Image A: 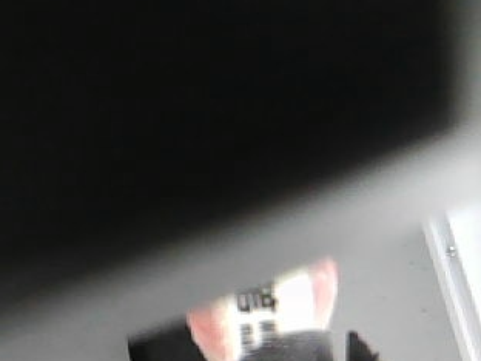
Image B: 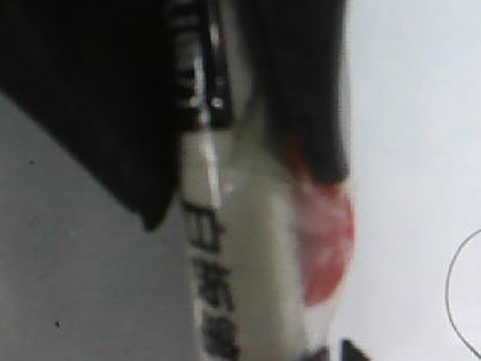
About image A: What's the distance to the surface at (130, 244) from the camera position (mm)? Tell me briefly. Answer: Roughly 216 mm from the viewpoint.
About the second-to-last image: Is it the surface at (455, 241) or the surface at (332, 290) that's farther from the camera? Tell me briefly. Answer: Probably the surface at (455, 241).
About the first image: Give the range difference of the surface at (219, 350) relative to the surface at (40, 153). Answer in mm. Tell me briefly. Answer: Roughly -44 mm.
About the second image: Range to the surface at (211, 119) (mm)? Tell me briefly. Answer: Somewhere near 90 mm.
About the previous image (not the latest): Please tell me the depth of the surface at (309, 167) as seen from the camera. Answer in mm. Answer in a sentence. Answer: The camera is 229 mm from the surface at (309, 167).
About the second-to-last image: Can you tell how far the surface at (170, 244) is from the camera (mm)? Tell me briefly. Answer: Estimated at 218 mm.
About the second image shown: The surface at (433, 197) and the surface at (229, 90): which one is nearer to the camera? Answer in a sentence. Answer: The surface at (229, 90) is in front.
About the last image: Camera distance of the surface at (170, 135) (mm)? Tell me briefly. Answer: Close to 94 mm.
